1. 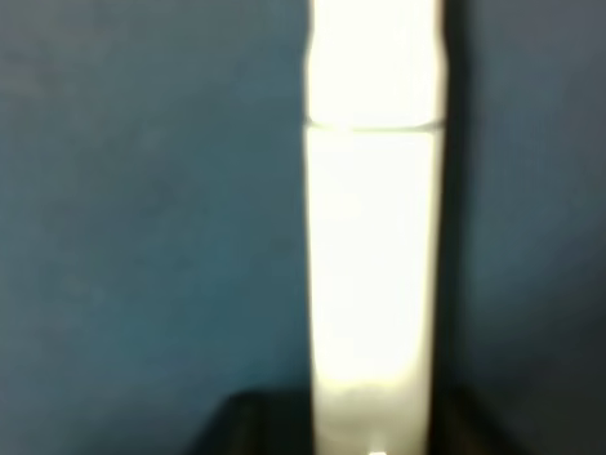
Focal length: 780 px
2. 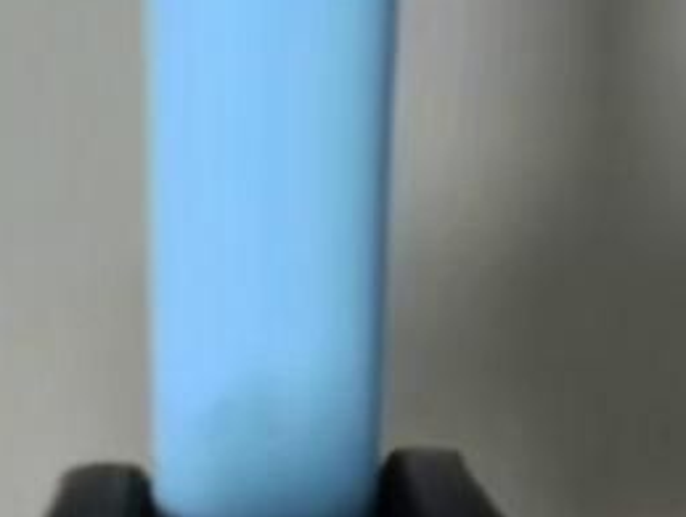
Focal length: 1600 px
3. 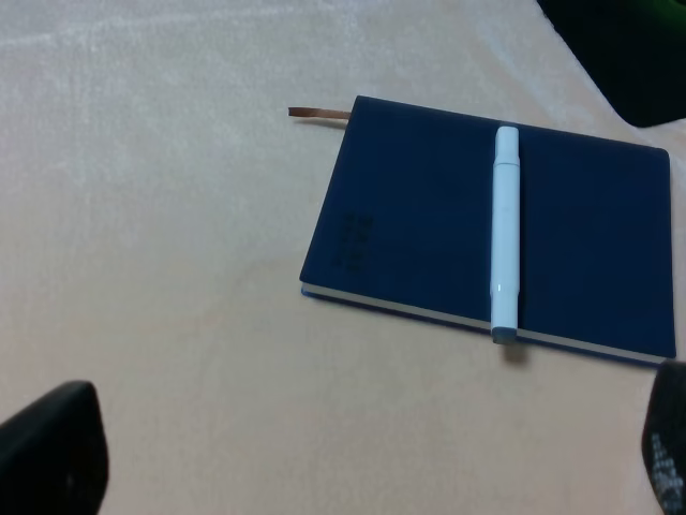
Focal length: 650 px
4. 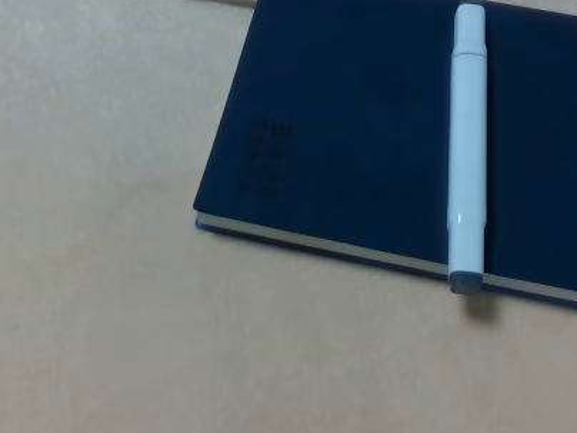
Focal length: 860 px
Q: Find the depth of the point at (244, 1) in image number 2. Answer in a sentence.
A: The range from the camera to the point at (244, 1) in image number 2 is 3.5 inches.
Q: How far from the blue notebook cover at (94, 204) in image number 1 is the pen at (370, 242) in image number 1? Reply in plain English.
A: Straight-line distance, the pen at (370, 242) in image number 1 to the blue notebook cover at (94, 204) in image number 1: 1.5 inches.
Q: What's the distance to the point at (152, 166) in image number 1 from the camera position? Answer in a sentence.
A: The point at (152, 166) in image number 1 lies at roughly 4.1 inches from the camera.
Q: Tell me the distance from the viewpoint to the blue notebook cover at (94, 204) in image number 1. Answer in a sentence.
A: The blue notebook cover at (94, 204) in image number 1 sits 4.2 inches from the camera.
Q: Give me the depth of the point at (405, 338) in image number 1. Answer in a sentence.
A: The camera sees the point at (405, 338) in image number 1 at a depth of 3.7 inches.
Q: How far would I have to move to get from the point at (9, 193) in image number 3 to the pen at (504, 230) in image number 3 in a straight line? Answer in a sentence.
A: The point at (9, 193) in image number 3 and the pen at (504, 230) in image number 3 sit about 12.1 inches from each other.
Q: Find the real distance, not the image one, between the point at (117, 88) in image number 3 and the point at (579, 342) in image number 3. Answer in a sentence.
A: The point at (579, 342) in image number 3 lies at a distance from the point at (117, 88) in image number 3 of about 13.8 inches.
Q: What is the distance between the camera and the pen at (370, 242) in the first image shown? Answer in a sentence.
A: The pen at (370, 242) in the first image shown is at a depth of 3.6 inches.
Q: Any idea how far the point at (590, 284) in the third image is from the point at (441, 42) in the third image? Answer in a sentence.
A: distance from the point at (590, 284) in the third image to the point at (441, 42) in the third image is roughly 8.9 inches
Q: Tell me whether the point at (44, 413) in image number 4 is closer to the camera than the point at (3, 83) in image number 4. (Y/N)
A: Y
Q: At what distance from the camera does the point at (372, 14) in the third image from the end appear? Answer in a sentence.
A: The point at (372, 14) in the third image from the end lies at roughly 3.6 inches from the camera.
